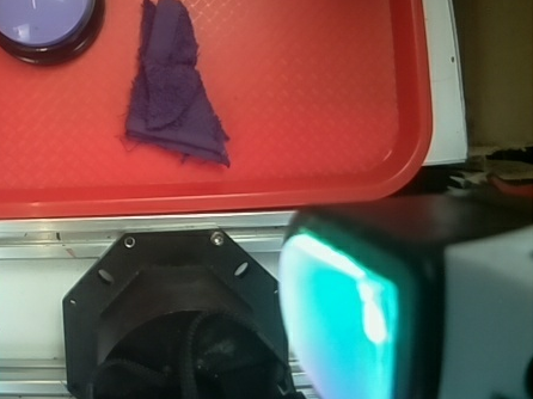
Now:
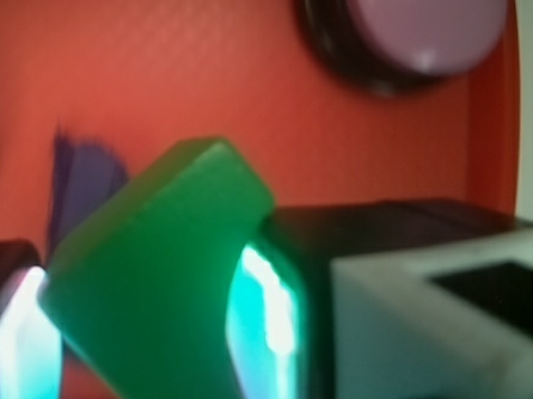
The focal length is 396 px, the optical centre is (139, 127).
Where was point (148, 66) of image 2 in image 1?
out of view
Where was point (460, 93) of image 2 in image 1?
out of view
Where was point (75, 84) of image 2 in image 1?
out of view
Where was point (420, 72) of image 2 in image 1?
out of view
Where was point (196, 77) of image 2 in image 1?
out of view
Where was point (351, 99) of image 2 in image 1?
out of view
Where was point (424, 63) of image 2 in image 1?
out of view
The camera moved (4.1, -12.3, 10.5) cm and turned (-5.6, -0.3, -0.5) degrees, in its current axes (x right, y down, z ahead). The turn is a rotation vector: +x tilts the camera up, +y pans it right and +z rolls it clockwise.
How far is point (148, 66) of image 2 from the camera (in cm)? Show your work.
In image 1: out of view, so can't triangulate
Depth by eye ≈ 17.1 cm
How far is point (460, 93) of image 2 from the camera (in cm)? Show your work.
In image 1: out of view, so can't triangulate
Depth by eye ≈ 17.2 cm
